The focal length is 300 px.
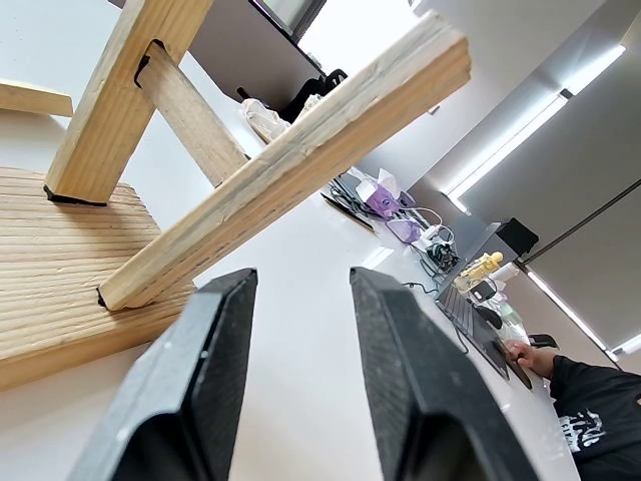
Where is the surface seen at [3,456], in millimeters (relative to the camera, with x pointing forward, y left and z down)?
(122, 131, 84)

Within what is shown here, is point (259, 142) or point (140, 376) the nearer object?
point (140, 376)

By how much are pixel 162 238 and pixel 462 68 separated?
5.90 inches

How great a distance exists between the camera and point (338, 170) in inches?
5.14

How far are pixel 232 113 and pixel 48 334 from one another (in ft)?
2.072

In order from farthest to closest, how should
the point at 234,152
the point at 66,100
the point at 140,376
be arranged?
the point at 66,100 > the point at 234,152 > the point at 140,376

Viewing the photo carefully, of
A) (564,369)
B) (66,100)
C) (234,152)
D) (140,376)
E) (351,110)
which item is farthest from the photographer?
(564,369)

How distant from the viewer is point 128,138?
20.3 cm

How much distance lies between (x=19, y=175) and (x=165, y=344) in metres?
0.209

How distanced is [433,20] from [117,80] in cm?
17.5

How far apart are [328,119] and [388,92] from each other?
0.078ft

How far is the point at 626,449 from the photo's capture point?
0.616 meters

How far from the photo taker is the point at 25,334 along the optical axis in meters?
0.135

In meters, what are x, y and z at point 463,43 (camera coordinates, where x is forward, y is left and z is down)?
(0.104, -0.051, -0.073)

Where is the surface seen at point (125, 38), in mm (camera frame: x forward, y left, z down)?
(170, 106, -124)

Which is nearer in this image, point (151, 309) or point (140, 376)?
point (140, 376)

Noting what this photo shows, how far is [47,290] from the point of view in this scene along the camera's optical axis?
0.154m

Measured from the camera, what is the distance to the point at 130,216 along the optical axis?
230 mm

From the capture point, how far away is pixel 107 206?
221mm

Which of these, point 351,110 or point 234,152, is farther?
point 234,152

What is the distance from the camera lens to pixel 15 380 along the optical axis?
5.37 inches

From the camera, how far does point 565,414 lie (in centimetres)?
78.4

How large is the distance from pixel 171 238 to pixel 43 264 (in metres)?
0.075
